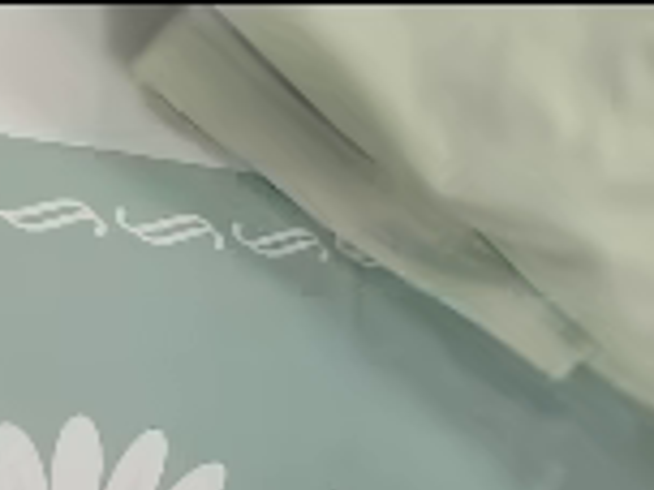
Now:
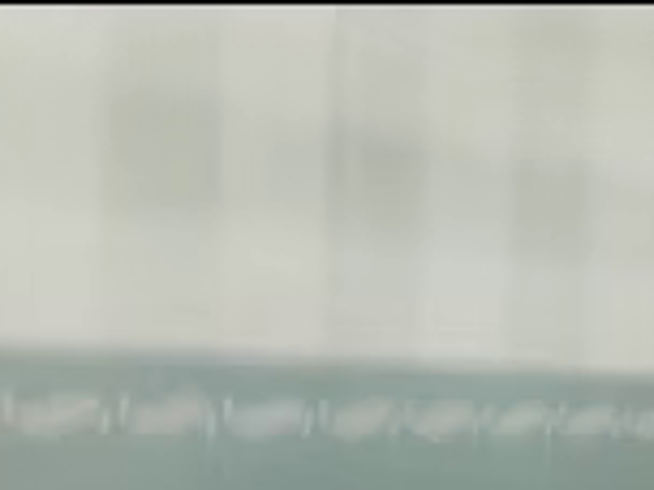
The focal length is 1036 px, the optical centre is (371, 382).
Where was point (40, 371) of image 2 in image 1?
[32, 155]
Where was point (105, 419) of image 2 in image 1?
[102, 217]
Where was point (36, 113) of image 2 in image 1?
out of view
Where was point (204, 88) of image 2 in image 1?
out of view
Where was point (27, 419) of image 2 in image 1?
[15, 208]
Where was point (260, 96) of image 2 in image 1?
out of view
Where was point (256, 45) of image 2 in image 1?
out of view
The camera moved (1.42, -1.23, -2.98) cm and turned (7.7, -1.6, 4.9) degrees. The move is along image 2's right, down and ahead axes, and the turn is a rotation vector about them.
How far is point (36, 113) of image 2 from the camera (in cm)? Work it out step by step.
In image 1: out of view, so can't triangulate
Estimated depth ≈ 30.5 cm
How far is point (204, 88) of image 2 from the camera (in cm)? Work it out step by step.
In image 1: out of view, so can't triangulate
Estimated depth ≈ 33.1 cm
